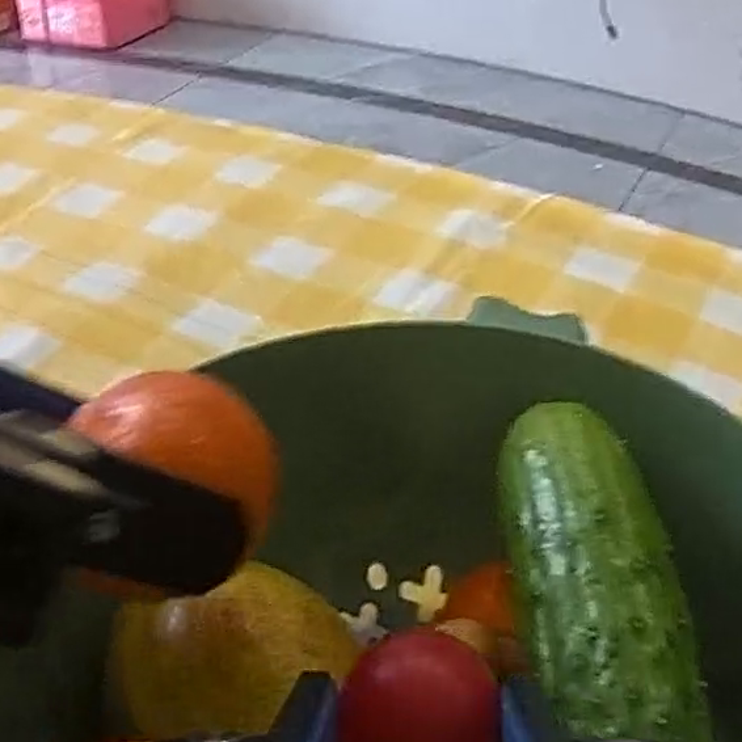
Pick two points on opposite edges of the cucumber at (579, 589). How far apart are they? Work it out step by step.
Actual span ≈ 3.6 cm
Edges: (515, 605), (677, 565)
Span in the image = √((677 − 515)² + (605 − 565)²) = 167 px
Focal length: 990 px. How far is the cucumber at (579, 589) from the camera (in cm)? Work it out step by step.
Distance from the camera = focal length × actual span ÷ span in the image = 990 × 3.6 ÷ 167 = 21.3 cm
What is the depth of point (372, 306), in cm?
39.9
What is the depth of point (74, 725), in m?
0.208
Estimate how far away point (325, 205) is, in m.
0.458
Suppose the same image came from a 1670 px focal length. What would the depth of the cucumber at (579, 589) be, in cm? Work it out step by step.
Distance from the camera = focal length × actual span ÷ span in the image = 1670 × 3.6 ÷ 167 = 36.0 cm
